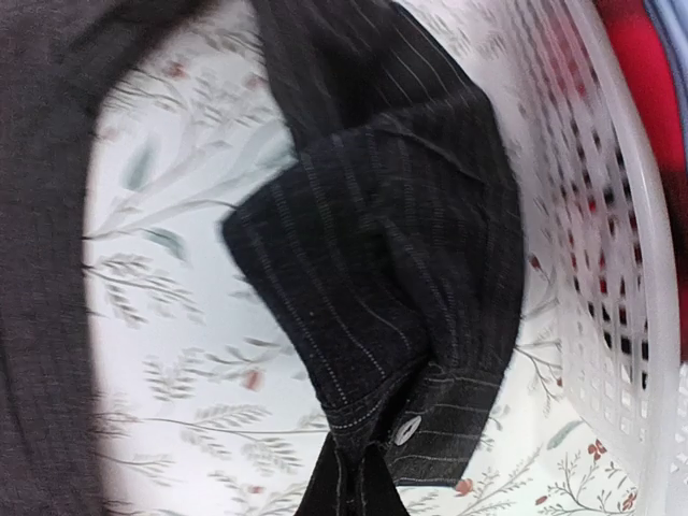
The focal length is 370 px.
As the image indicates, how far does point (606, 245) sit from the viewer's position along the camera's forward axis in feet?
0.362

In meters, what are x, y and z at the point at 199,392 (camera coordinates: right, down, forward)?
(-0.070, 0.066, 0.159)

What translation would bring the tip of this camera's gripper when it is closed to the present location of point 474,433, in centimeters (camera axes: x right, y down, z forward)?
(6.2, 3.6, 6.6)

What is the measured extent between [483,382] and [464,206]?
0.084m

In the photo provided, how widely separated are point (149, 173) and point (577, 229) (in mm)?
205

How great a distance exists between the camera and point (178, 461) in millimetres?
154

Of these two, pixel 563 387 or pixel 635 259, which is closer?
pixel 635 259

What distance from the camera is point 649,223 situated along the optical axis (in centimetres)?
7.9

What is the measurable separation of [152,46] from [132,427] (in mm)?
214

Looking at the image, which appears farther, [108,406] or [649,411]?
[108,406]

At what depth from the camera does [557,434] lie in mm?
170

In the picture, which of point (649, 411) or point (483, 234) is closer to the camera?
point (649, 411)

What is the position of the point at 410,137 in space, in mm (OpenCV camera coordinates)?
(30, -55, 162)

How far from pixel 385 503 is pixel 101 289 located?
16.9 centimetres

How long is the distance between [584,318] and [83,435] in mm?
260

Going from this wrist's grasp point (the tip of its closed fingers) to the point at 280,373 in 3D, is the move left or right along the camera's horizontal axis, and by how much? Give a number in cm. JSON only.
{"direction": "left", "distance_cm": 3.2}

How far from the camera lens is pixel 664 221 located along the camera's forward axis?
0.075m

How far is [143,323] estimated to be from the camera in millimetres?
159

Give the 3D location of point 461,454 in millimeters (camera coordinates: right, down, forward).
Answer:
(57, 97, 156)

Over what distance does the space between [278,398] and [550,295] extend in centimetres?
15.0

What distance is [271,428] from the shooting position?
160mm

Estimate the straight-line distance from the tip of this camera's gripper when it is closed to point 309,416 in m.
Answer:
0.074

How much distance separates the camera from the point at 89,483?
5.68 inches

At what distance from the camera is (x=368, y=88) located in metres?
0.177

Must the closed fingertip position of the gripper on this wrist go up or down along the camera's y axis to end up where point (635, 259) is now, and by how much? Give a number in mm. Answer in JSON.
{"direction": "up", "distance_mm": 51}
